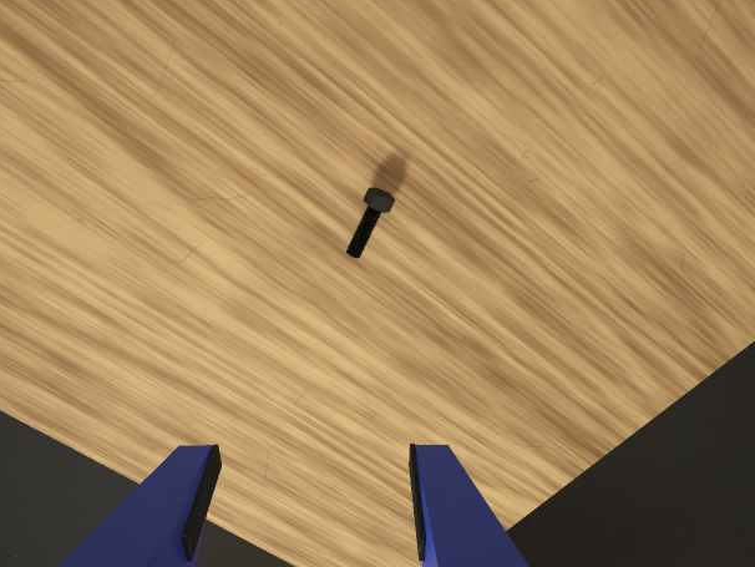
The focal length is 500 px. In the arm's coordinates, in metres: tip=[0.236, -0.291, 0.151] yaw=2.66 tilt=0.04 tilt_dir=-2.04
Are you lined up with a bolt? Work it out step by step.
Bolt: at (369, 218)
Spot straight below the gripper: (343, 208)
Offset right in the picture ≈ 0.013 m
Offset up in the picture ≈ -0.002 m
Picture right, in the arm's axes = (cos(yaw), sin(yaw)) = (cos(2.66), sin(2.66)) = (-0.886, 0.463)
Picture up, in the arm's axes = (-sin(yaw), cos(yaw)) = (-0.463, -0.886)
Move = offset right * picture right + offset up * picture up = 0.013 * (-0.886, 0.463) + (-0.002) * (-0.463, -0.886) = (-0.011, 0.008) m
Target = tip + move = (0.236, -0.291) + (-0.011, 0.008) = (0.225, -0.283) m
Distance to move = sqrt((-0.011)^2 + 0.008^2) = 0.014 m
Lined up (within 0.02 m)? 0.014 < 0.02, so yes
